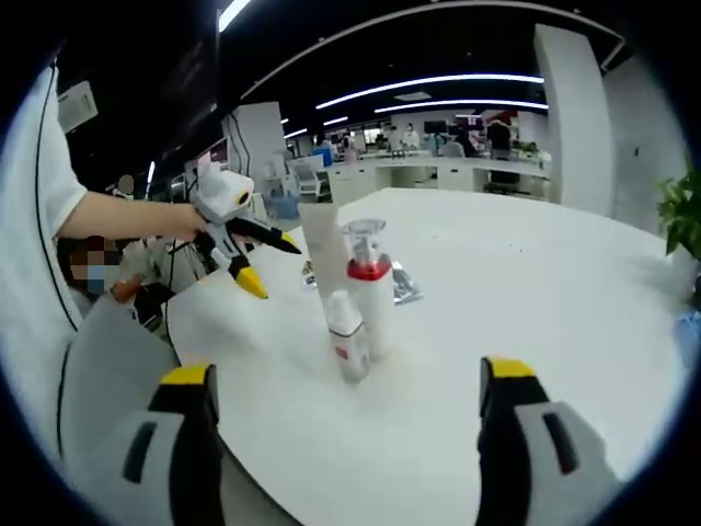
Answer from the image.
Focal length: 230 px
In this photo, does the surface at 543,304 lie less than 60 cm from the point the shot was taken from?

yes

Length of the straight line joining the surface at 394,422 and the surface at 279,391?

140 mm

